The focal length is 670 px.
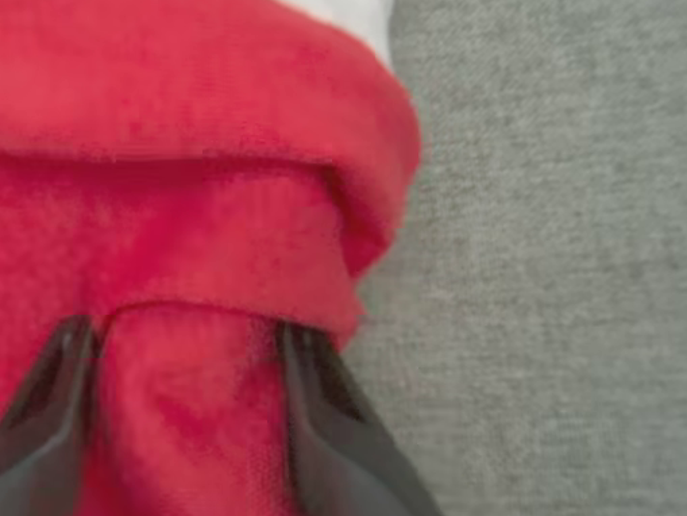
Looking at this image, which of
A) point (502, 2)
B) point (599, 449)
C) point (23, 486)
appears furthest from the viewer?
point (502, 2)

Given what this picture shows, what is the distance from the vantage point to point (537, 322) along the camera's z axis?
0.349 feet

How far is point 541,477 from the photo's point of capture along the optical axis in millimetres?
100

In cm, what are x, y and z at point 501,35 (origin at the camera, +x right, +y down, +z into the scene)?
(2.5, -3.7, 12.1)

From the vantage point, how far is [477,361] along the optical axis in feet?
0.343

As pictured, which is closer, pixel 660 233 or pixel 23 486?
pixel 23 486

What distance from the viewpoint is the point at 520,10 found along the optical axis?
123 mm

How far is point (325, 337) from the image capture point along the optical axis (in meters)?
0.096

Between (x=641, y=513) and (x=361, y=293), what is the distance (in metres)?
0.047

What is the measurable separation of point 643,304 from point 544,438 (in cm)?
2.4

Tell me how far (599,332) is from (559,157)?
27mm

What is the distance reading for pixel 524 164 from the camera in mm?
114

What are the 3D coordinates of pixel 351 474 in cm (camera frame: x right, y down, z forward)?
(0.1, 2.5, 8.0)

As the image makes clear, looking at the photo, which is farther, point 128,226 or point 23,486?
point 128,226

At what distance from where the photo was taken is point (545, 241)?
11.0 centimetres

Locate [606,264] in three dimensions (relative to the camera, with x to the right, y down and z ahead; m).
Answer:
(0.037, 0.001, 0.109)

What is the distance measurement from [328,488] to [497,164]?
59 millimetres

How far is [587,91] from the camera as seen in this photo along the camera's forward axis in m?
0.118

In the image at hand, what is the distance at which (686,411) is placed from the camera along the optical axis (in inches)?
4.05

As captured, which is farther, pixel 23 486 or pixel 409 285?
pixel 409 285

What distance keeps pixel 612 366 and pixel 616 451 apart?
0.012m

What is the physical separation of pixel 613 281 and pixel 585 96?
0.098 ft

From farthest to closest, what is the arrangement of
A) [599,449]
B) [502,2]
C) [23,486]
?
1. [502,2]
2. [599,449]
3. [23,486]
